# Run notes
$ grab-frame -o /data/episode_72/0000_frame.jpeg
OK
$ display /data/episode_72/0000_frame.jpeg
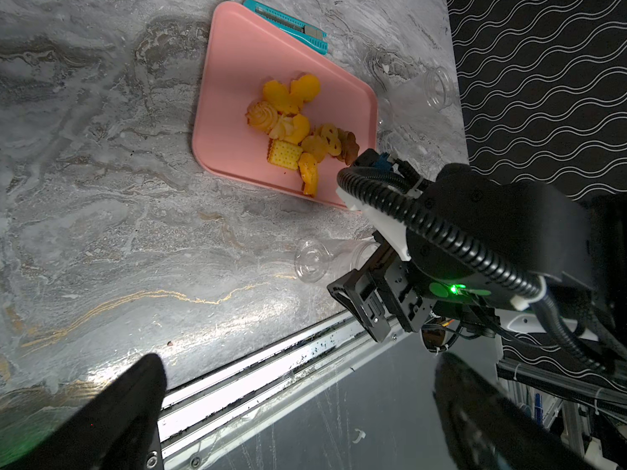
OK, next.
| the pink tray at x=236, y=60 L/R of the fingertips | Left |
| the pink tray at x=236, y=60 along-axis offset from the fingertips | 14 in |
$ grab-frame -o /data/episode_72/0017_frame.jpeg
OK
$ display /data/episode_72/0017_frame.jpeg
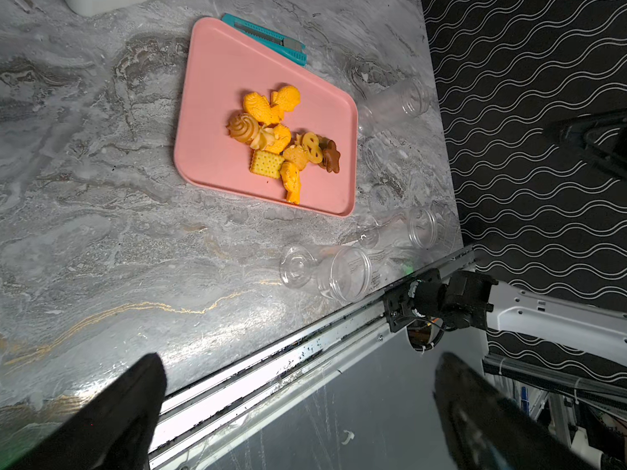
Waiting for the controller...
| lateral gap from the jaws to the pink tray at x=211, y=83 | Left by 5 in |
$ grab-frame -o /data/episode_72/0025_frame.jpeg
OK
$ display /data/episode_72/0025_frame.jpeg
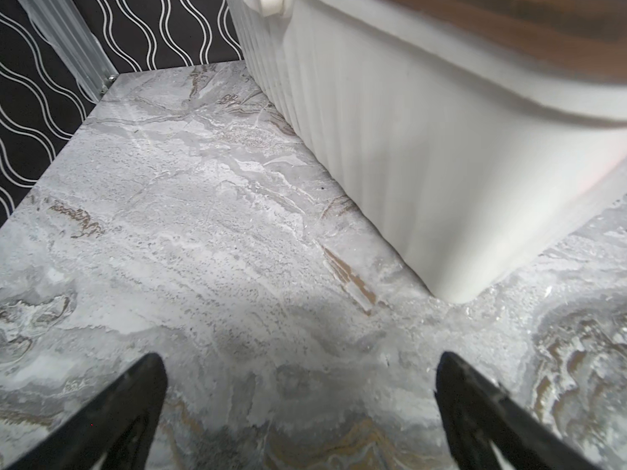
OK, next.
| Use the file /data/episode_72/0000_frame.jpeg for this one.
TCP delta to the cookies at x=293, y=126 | Left by 0 in, up by 0 in and forward by 13 in |
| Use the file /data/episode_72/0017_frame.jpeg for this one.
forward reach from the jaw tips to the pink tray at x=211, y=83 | 14 in |
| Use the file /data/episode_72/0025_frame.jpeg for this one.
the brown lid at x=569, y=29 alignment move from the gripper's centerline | Right by 2 in and up by 4 in |
